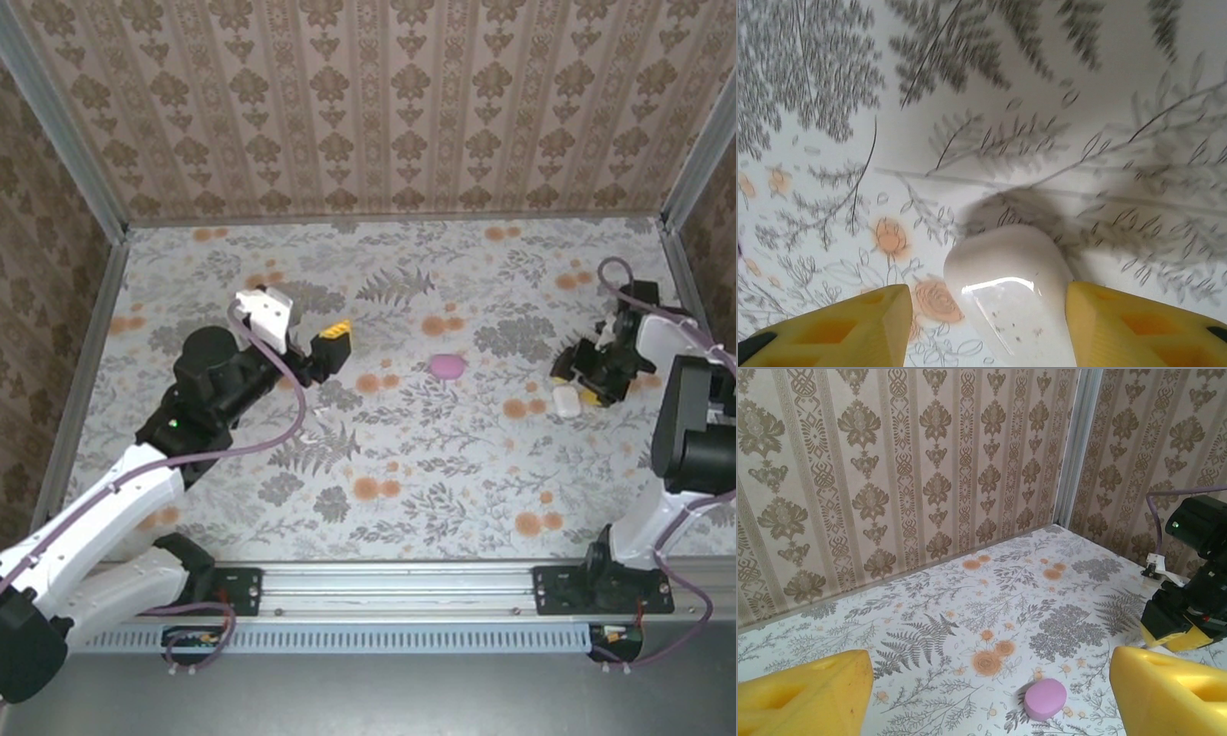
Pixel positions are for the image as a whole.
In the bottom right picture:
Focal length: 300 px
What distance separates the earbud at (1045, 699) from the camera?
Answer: ~15.0 inches
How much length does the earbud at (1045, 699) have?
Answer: ~2.5 inches
